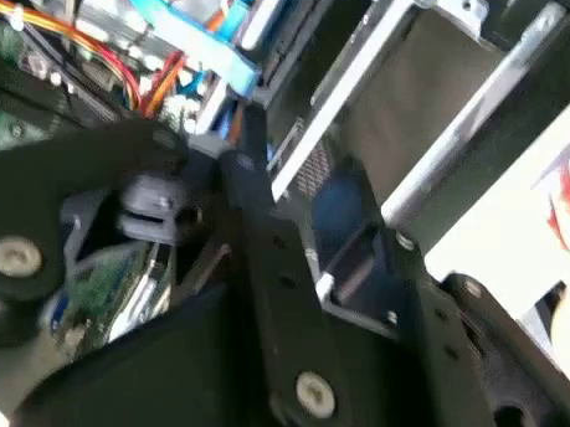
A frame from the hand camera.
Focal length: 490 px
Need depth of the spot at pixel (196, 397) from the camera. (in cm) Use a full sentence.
Relative to the camera, the spot at pixel (196, 397) sits at a depth of 6.5 cm.
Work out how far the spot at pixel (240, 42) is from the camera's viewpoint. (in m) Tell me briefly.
The spot at pixel (240, 42) sits 0.178 m from the camera.
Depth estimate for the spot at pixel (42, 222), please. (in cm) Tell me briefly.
The spot at pixel (42, 222) sits 7.3 cm from the camera.
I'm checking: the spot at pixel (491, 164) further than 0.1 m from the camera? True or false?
true
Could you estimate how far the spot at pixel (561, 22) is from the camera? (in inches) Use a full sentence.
The distance between the lens and the spot at pixel (561, 22) is 6.1 in.
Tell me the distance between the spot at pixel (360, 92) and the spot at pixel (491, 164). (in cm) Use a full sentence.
The segment joining the spot at pixel (360, 92) and the spot at pixel (491, 164) has a length of 16.9 cm.
